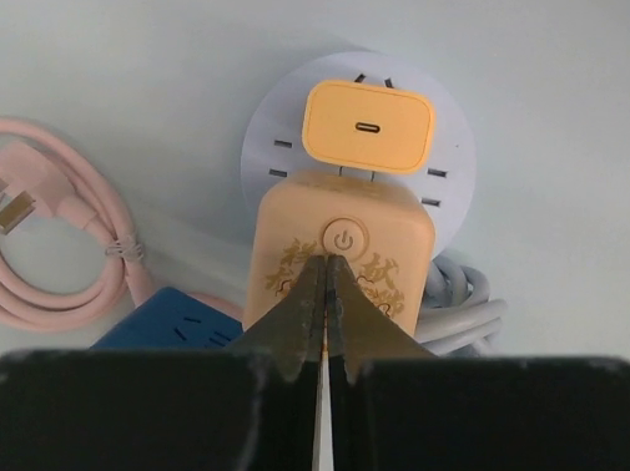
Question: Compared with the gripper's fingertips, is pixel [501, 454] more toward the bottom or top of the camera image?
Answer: bottom

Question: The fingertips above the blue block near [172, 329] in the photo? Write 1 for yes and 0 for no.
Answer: 1

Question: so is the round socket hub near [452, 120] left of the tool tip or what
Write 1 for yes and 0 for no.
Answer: 0

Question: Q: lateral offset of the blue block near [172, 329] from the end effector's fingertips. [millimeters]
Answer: left: 59 mm

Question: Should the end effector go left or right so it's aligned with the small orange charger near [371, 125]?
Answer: right

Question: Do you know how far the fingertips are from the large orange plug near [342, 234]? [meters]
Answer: 0.010 m

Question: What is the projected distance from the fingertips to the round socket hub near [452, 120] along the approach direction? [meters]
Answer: 0.074 m

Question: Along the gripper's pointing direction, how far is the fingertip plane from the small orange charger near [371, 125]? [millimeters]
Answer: 38 mm

